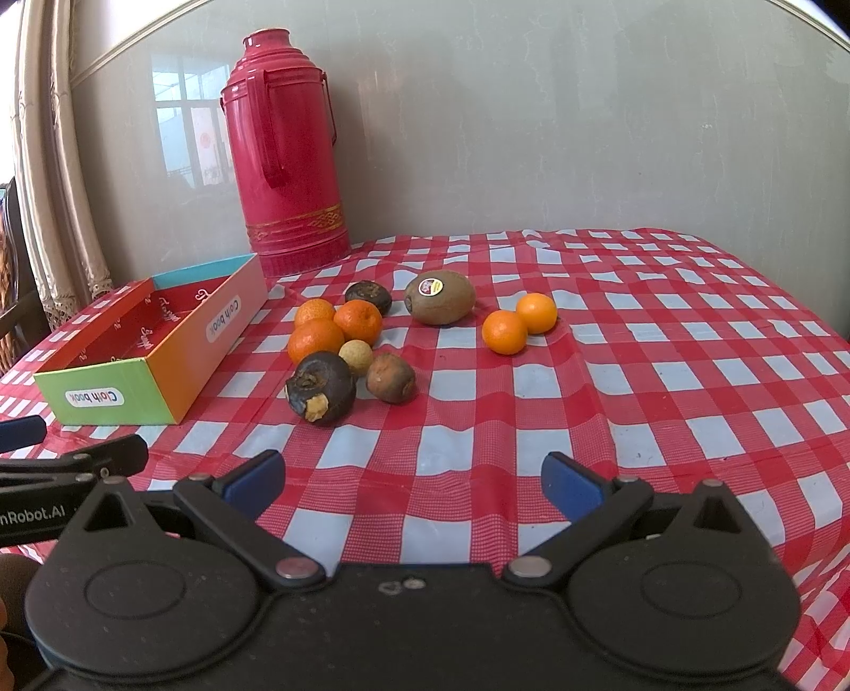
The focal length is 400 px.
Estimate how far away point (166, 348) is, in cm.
23.9
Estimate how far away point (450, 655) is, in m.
0.039
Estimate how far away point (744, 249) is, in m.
0.520
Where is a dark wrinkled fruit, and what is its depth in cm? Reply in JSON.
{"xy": [320, 389], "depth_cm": 22.9}
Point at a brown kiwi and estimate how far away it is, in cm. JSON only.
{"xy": [438, 298], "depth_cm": 30.7}
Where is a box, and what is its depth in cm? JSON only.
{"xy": [169, 339], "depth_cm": 24.4}
